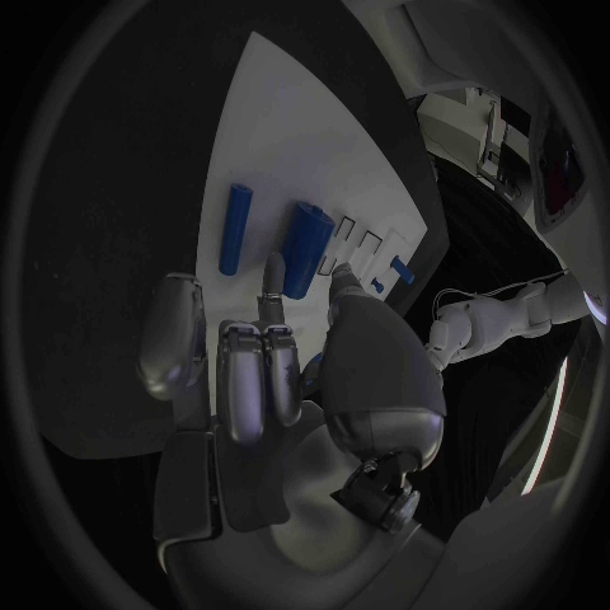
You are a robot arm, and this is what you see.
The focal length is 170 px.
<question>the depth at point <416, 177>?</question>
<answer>18.8 cm</answer>
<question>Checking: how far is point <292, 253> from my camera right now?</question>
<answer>12.5 cm</answer>
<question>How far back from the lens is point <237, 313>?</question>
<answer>15.9 cm</answer>
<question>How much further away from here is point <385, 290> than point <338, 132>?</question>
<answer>22.1 cm</answer>
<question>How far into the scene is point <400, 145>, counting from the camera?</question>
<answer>14.3 cm</answer>
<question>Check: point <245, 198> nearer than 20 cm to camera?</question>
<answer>Yes</answer>
